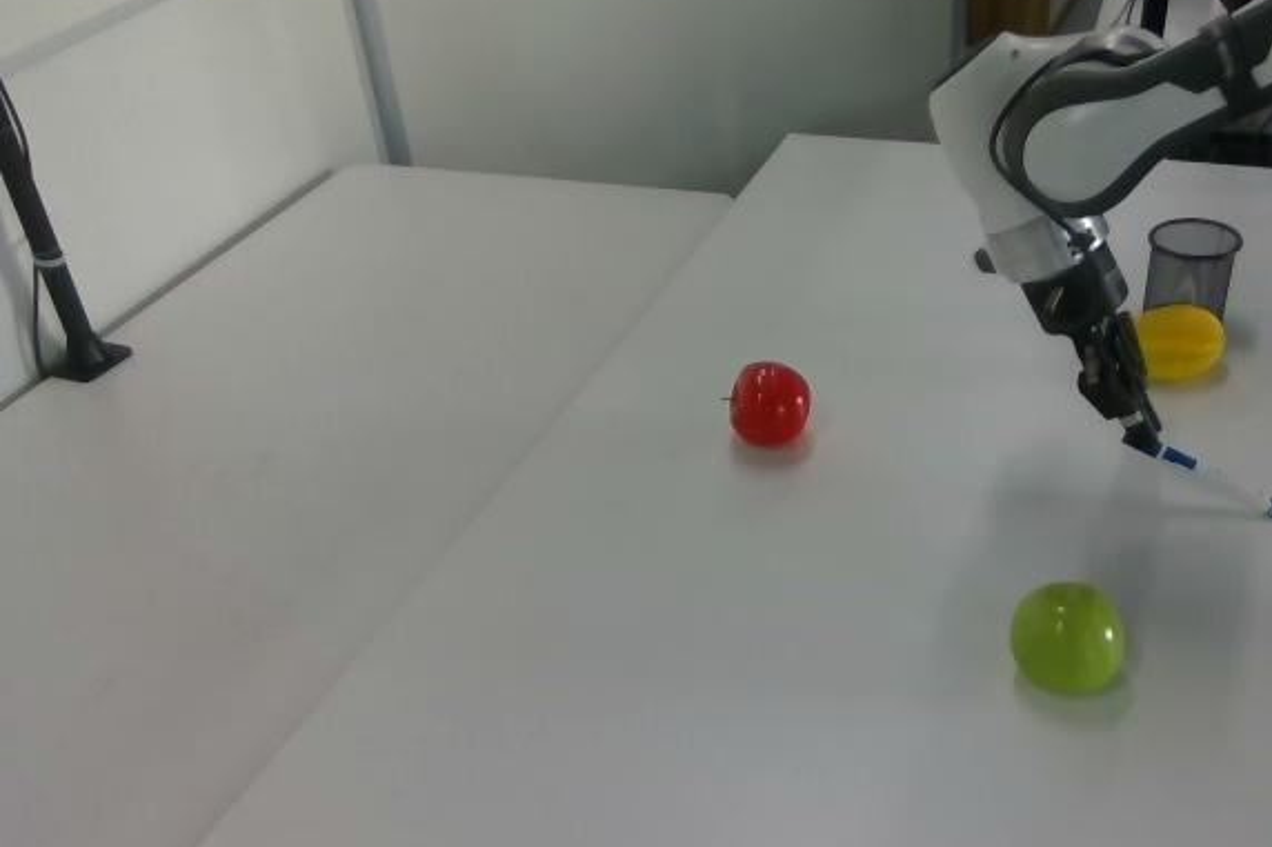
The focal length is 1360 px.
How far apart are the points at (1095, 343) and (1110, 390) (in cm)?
4.0
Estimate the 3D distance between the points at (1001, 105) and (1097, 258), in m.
0.151
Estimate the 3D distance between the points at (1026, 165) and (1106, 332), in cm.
22.0
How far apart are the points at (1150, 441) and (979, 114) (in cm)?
31.4
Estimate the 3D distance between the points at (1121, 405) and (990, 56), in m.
0.296
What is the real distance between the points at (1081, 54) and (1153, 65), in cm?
9.0
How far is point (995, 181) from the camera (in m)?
1.046
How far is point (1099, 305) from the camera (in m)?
1.080
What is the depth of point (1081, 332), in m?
1.090
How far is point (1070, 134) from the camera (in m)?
0.914
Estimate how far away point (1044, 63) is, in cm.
100.8
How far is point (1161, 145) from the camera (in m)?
0.905
